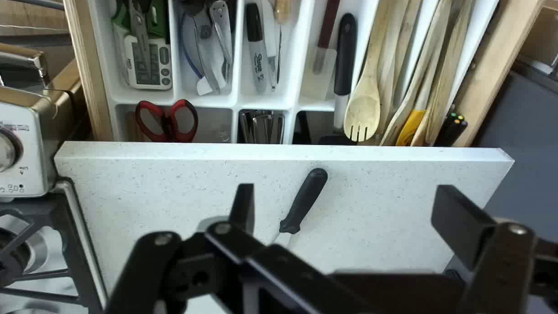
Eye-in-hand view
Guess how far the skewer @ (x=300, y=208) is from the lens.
50.1 centimetres
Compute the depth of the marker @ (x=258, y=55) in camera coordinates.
51.5 centimetres
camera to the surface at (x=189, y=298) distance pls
11.5 centimetres
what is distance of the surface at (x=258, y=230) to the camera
54.1 centimetres
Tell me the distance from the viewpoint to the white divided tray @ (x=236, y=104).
53.1 centimetres
